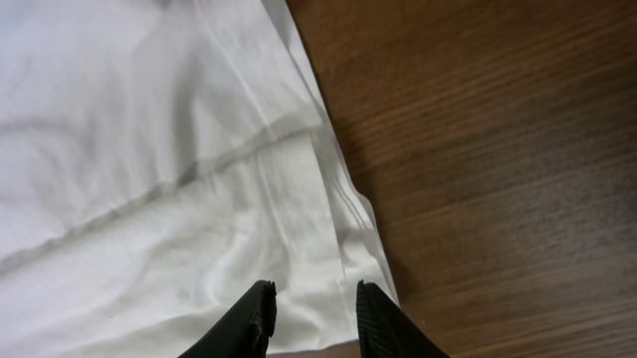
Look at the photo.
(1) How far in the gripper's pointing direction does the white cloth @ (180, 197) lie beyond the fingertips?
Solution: ~8 centimeters
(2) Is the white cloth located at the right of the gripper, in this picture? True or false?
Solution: false
